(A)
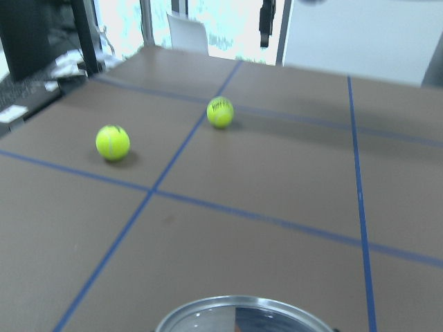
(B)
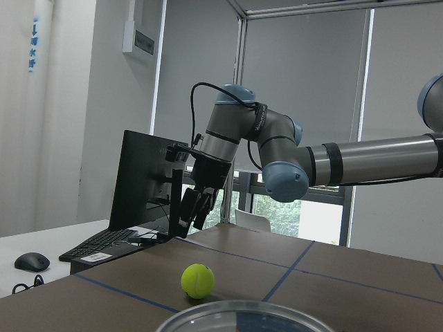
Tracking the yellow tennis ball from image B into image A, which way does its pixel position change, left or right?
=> Left
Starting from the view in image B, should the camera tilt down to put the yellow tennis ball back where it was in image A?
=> Yes
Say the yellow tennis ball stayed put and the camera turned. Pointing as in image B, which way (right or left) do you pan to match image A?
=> Right
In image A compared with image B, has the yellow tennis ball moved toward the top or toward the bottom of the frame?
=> Toward the top
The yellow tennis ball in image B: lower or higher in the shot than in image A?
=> Lower
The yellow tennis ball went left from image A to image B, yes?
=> No
